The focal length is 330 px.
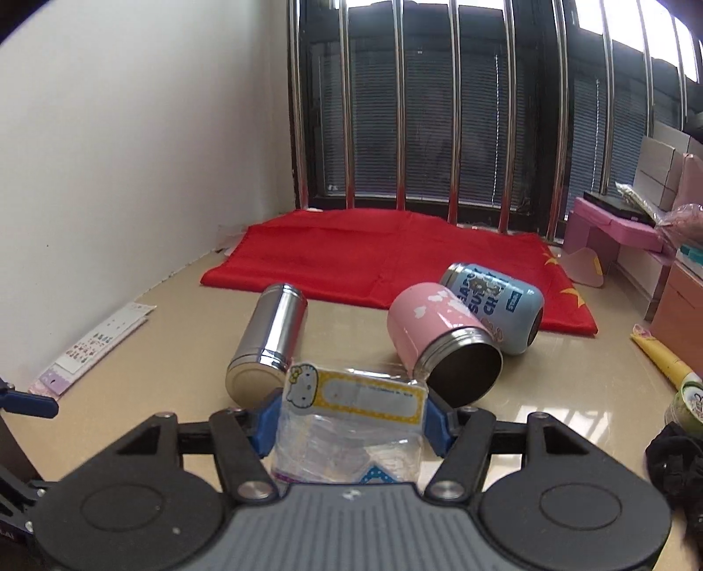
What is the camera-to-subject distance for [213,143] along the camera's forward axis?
622 millimetres

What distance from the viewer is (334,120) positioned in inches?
30.02

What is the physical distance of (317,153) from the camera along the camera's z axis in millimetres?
816

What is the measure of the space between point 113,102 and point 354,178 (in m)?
0.597

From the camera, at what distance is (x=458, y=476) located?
0.062 m

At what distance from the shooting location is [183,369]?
340 mm

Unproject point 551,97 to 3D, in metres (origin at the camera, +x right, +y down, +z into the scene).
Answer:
(0.481, -0.535, 0.547)

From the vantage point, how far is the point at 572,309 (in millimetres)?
404

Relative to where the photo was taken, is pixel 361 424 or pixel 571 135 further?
pixel 571 135

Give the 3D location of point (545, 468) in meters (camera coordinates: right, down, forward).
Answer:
(0.042, 0.033, 0.057)

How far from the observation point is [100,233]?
40.2 centimetres

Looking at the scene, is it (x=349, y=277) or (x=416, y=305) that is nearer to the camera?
(x=416, y=305)

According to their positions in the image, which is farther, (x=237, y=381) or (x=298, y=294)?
(x=298, y=294)

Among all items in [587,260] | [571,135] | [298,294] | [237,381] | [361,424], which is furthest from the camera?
[571,135]

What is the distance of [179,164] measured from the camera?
54.2cm

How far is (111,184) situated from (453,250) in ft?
2.006

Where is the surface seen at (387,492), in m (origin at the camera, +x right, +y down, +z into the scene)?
(0.007, 0.034, 0.056)

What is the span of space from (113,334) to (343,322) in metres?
0.349

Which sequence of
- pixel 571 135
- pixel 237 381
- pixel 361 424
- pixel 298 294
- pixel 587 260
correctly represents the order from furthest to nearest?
pixel 571 135 > pixel 587 260 > pixel 298 294 > pixel 237 381 > pixel 361 424

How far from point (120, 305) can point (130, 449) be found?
538mm

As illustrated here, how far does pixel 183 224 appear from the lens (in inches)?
23.56

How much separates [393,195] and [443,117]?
24.9 cm

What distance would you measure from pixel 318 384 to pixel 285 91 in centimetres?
95.6
